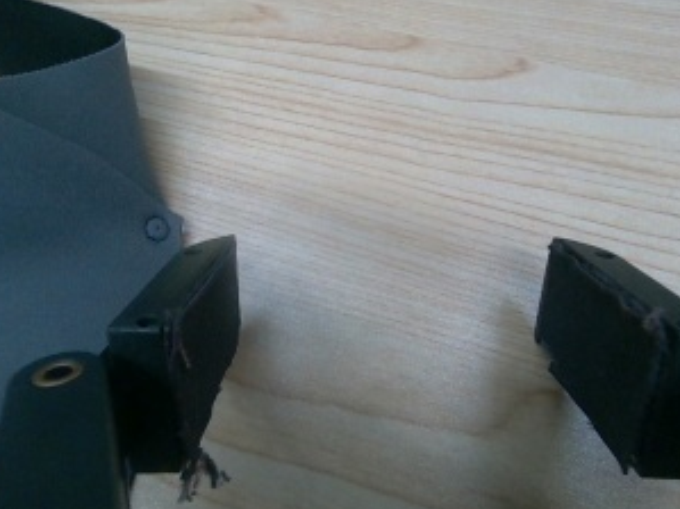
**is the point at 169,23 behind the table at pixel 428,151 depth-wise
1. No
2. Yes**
2

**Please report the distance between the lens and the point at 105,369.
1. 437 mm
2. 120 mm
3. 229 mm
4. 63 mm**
4

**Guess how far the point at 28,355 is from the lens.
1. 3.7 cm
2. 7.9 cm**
2

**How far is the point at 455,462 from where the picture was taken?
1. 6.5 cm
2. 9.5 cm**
2

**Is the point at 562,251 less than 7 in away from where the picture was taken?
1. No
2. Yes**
2

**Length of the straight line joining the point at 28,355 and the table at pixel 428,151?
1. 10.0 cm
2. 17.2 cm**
1

